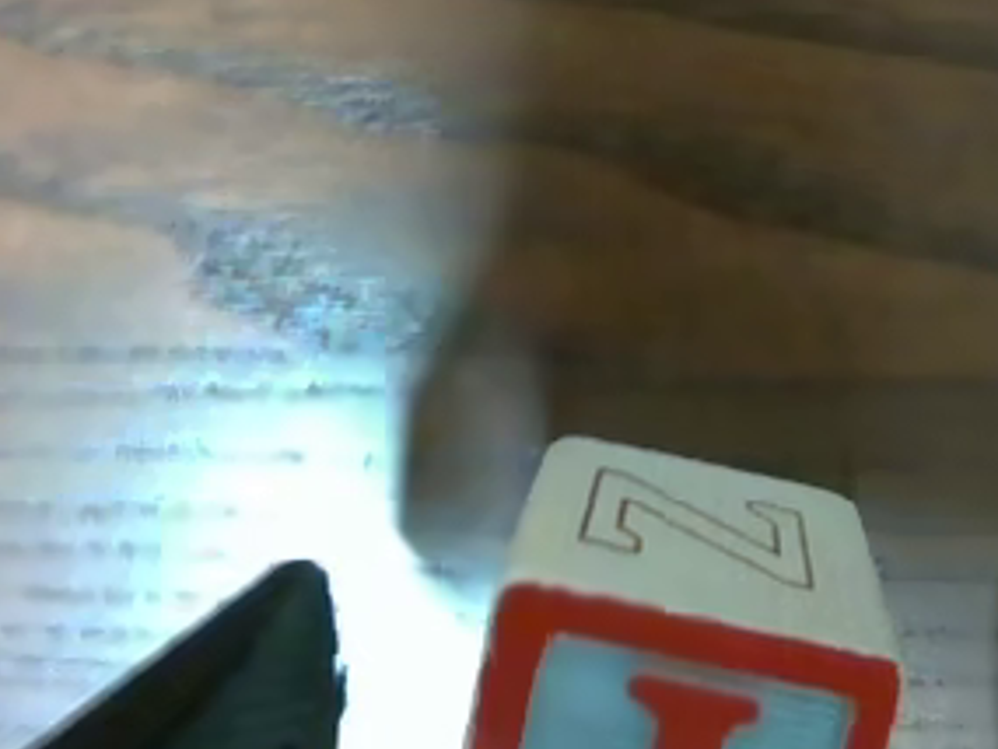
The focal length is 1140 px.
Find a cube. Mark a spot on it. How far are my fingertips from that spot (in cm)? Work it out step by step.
Where the fingertips would meet: at (652, 645), depth: about 9.5 cm
Cube: at (684, 705), depth: about 7.9 cm
Ahead = object depth - fingertip depth = 7.9 - 9.5 = -1.6 cm
Right of the fingertips: about 0.2 cm
Down from the fingertips: about -0.1 cm
Total distance = sqrt(ahead^2 + right^2 + down^2) = sqrt((-1.6)^2 + 0.2^2 + (-0.1)^2) = 1.6 cm
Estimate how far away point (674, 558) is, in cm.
8.6
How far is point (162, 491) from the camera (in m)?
0.112
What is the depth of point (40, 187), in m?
0.108
